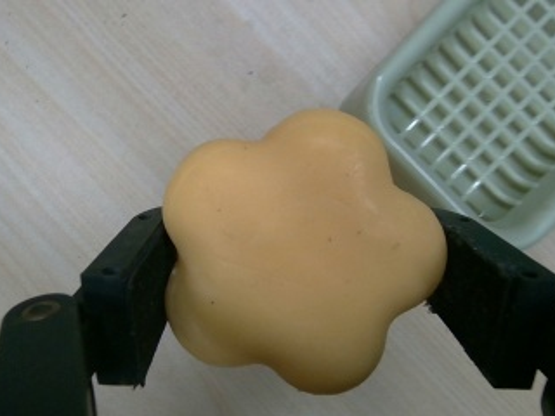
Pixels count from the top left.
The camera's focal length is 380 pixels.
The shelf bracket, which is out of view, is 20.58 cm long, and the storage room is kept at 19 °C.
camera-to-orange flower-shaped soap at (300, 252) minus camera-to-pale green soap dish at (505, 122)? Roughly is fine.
Approximately -82 mm.
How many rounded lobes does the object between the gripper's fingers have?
Five lobes
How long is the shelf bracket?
The shelf bracket is 20.58 cm long.
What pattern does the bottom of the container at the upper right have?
A grid pattern
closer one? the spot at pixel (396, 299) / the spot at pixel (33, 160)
The spot at pixel (396, 299).
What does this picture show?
A gripper with black fingers holds a smooth, flower-shaped yellow-orange object above a pale wood-look surface, next to a light green container.
